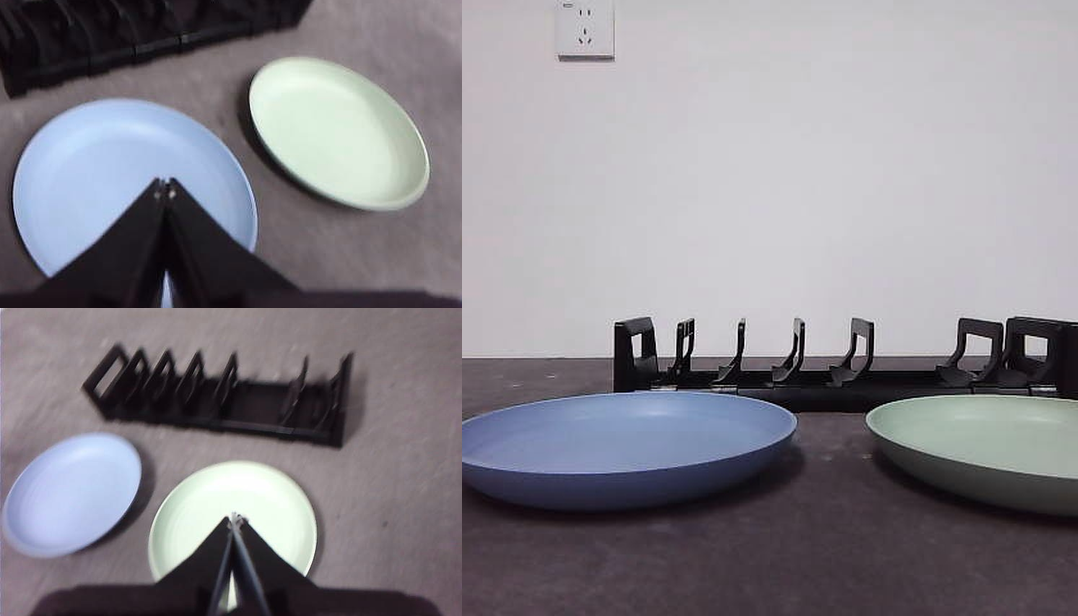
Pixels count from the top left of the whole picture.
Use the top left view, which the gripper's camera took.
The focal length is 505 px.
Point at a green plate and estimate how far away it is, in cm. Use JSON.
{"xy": [337, 129], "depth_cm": 56.1}
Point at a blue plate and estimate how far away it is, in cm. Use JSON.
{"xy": [124, 182], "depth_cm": 44.3}
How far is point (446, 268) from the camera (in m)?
0.474
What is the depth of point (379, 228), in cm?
48.5
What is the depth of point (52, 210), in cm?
40.5
